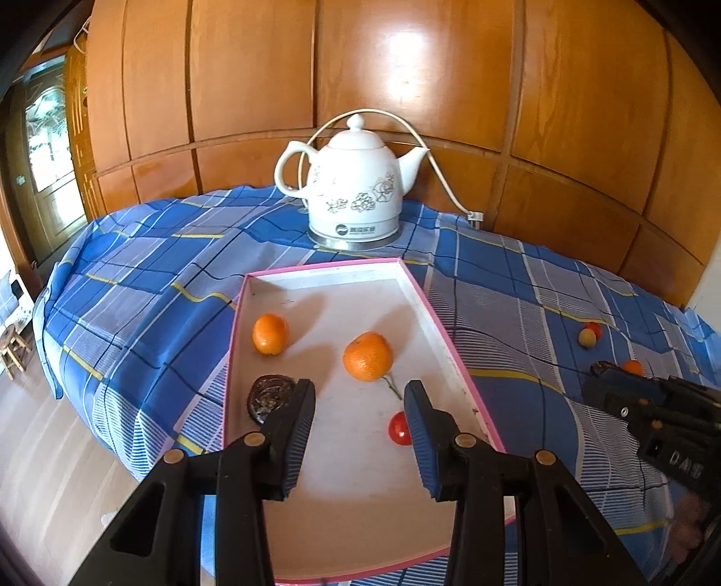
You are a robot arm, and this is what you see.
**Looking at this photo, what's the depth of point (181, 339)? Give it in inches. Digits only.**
9.2

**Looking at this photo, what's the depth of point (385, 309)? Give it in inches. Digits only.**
11.8

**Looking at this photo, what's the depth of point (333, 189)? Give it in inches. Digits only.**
13.7

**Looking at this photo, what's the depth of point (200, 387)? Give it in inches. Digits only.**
8.6

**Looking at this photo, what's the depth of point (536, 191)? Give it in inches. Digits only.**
16.8

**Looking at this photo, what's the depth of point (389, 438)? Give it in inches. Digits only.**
7.6

